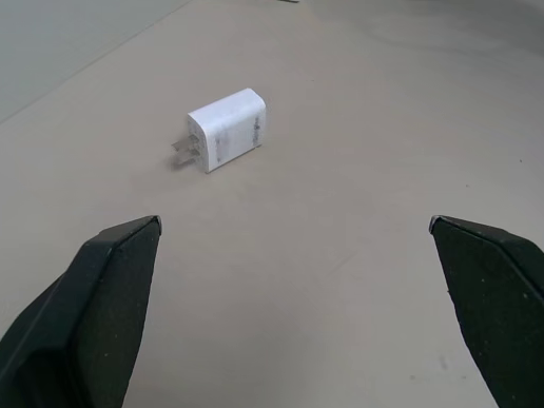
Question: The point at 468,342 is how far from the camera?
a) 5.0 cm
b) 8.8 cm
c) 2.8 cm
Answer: b

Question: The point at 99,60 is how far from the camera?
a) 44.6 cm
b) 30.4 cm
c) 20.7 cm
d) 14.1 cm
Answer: b

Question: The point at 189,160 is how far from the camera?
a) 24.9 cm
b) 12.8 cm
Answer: a

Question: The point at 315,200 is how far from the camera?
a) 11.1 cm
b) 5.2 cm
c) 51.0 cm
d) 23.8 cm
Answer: d

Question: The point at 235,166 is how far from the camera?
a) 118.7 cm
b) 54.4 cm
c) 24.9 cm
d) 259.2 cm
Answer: c

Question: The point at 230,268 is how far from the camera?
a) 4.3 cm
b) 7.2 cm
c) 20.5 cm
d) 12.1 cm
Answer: c

